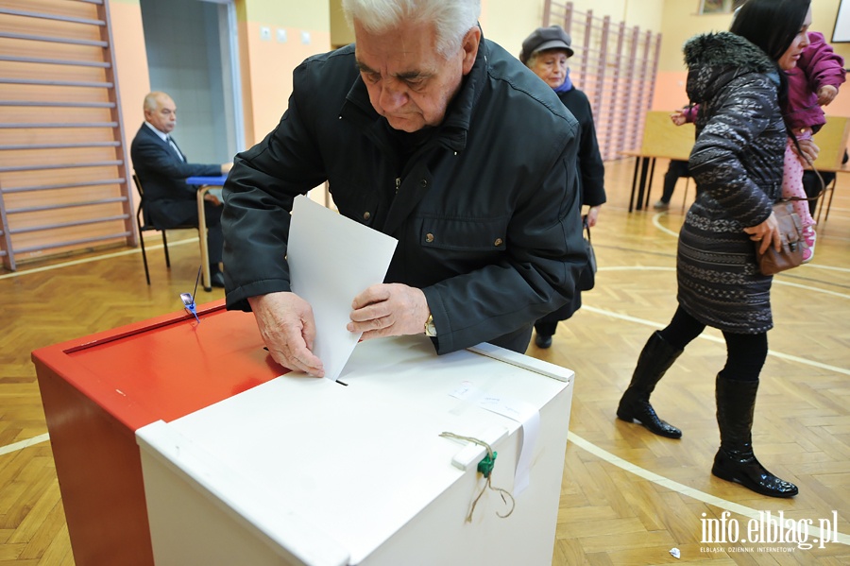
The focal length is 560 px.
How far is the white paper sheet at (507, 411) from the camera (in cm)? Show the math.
Endpoints: (461, 383), (527, 486)
Physical size: about 18.4 cm
Size in the image = sqrt((527 - 461)^2 + (486 - 383)^2) = 122 px
Depth = focal length * physical size / size in the image = 560 * 18.4 / 122 = 84.5 cm
